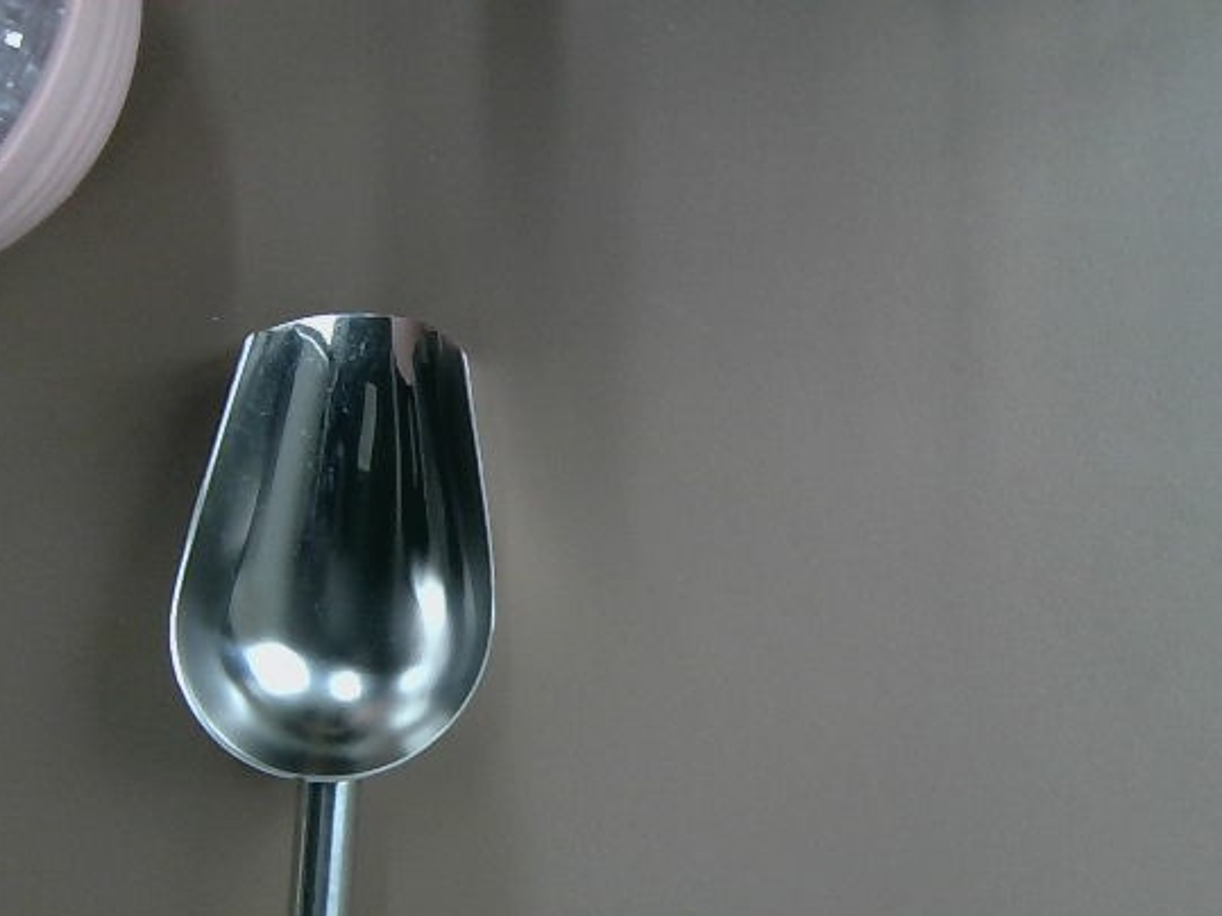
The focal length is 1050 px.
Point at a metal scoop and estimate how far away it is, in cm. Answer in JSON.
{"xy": [332, 595], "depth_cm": 33.7}
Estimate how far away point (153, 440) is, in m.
0.352
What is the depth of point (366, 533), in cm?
33.8
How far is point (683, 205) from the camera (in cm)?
35.1
